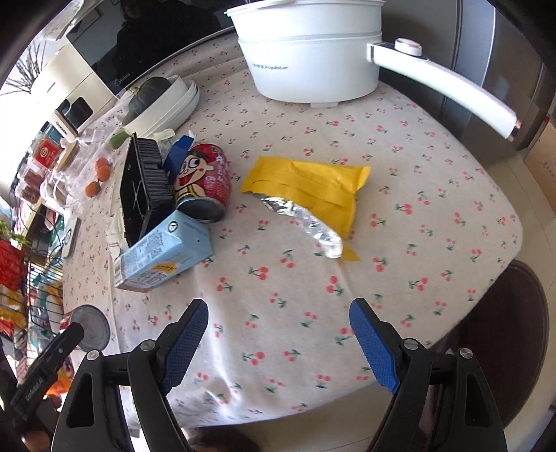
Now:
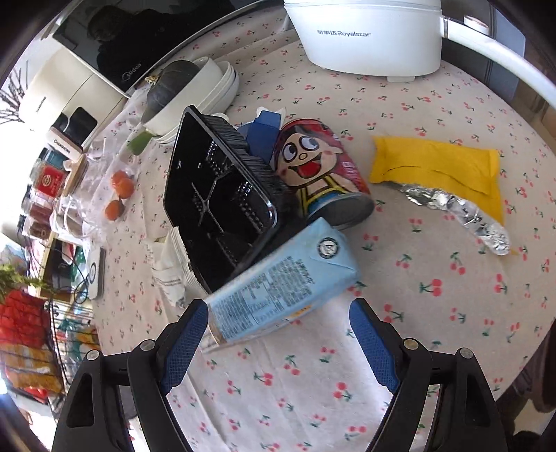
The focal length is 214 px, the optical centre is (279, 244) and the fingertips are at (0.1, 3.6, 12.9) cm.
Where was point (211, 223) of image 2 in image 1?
[139, 208]
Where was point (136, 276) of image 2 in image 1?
[97, 242]
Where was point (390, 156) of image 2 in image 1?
[257, 172]
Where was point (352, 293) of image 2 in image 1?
[203, 265]
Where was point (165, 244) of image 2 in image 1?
[113, 218]
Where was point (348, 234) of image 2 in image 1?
[212, 226]
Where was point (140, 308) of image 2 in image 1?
[95, 265]
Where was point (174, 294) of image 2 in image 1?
[114, 253]
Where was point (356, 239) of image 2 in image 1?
[217, 230]
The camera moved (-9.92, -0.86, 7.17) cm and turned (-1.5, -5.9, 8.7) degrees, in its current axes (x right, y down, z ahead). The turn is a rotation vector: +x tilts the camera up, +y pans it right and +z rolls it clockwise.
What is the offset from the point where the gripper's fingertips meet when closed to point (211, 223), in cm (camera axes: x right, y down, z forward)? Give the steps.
Match in image 1: (139, 208)
Lens distortion: too large to triangulate
Estimated depth ≈ 16.3 cm
Right of the camera ≈ -5.4 cm
Down from the camera ≈ -1.7 cm
From the fingertips = (right, down, depth) − fingertips = (-5.4, -1.7, 16.3) − (0.1, 3.6, 12.9) = (-5.5, -5.3, 3.4) cm
Between the fingers? no
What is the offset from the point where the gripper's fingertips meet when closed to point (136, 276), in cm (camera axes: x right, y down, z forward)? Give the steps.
Match in image 1: (97, 242)
Lens distortion: too large to triangulate
Estimated depth ≈ 24.6 cm
Right of the camera ≈ -19.9 cm
Down from the camera ≈ 4.4 cm
From the fingertips = (right, down, depth) − fingertips = (-19.9, 4.4, 24.6) − (0.1, 3.6, 12.9) = (-20.0, 0.8, 11.7) cm
Between the fingers? no
